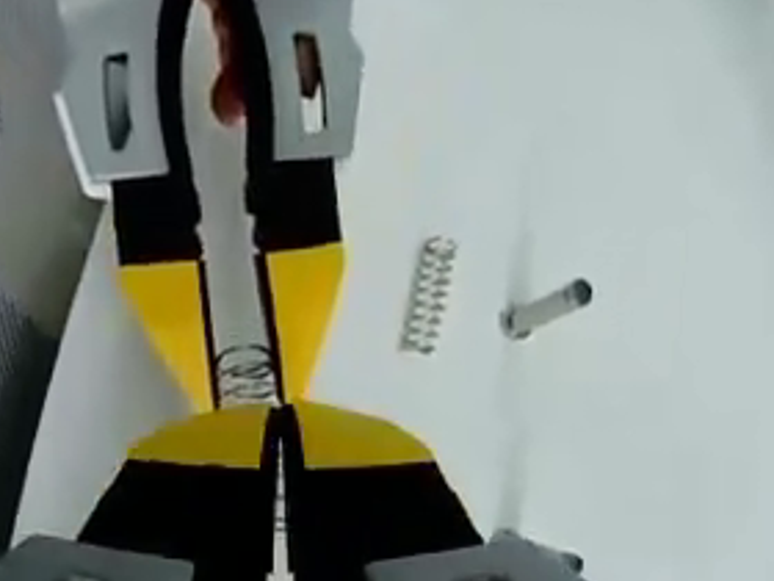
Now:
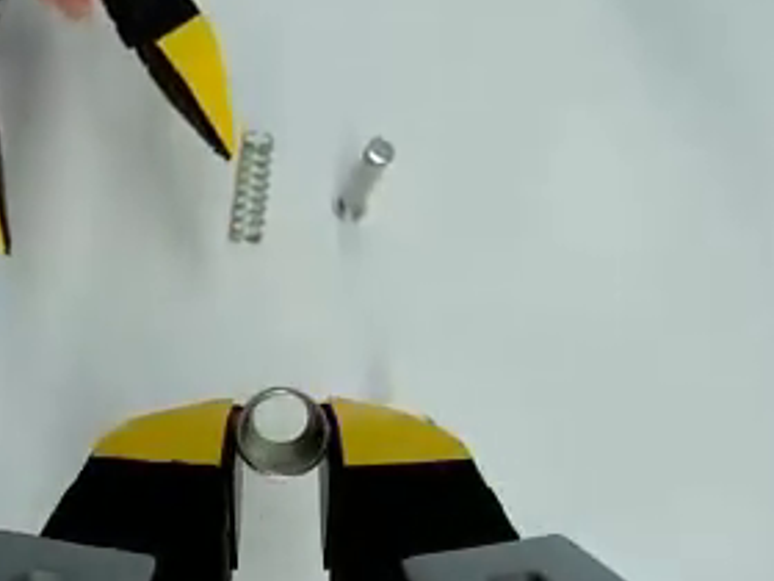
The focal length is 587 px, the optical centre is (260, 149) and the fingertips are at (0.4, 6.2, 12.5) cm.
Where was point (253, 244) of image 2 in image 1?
[425, 356]
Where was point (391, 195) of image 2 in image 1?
[564, 324]
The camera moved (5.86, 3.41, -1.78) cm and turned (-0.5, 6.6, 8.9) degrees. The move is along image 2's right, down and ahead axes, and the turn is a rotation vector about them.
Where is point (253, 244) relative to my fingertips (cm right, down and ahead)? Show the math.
Match in image 1: (425, 356)
Lens distortion: too large to triangulate
Estimated depth ≈ 26.3 cm
Right of the camera = (x - centre x) · depth / focal length = (253 - 260) · 26.3 / 587 = -0.3 cm
Down from the camera = (y - centre y) · depth / focal length = (244 - 149) · 26.3 / 587 = 4.3 cm
From the fingertips = (right, down, depth) - fingertips = (-0.3, 4.3, 26.3) - (0.4, 6.2, 12.5) = (-0.7, -1.9, 13.8) cm
Between the fingers? no
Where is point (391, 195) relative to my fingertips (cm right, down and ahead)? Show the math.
Match in image 1: (564, 324)
Lens distortion: too large to triangulate
Estimated depth ≈ 28.0 cm
Right of the camera ≈ 6.4 cm
Down from the camera ≈ 2.2 cm
From the fingertips = (right, down, depth) - fingertips = (6.4, 2.2, 28.0) - (0.4, 6.2, 12.5) = (6.0, -4.0, 15.5) cm
Between the fingers? no
